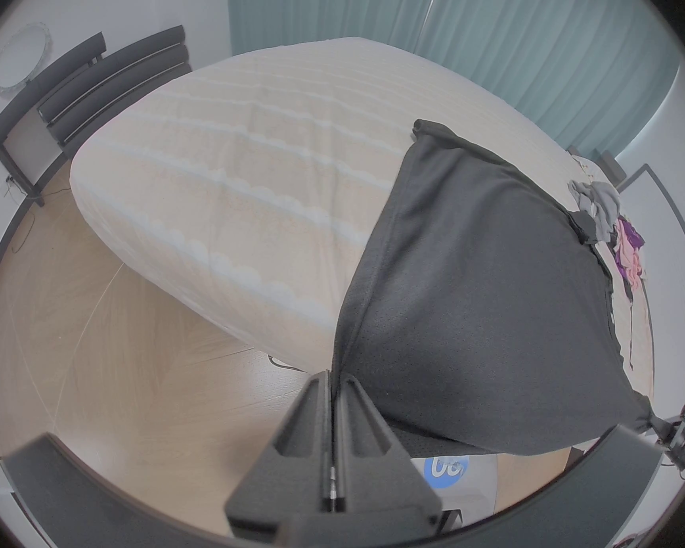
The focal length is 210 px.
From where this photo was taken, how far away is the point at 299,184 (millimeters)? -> It's 185 mm away.
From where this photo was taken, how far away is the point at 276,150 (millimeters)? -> It's 200 mm away.
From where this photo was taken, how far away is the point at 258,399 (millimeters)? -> It's 448 mm away.
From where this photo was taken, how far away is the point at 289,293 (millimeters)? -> It's 149 mm away.
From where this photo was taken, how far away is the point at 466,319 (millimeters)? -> It's 150 mm away.
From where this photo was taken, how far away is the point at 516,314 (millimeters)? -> It's 163 mm away.
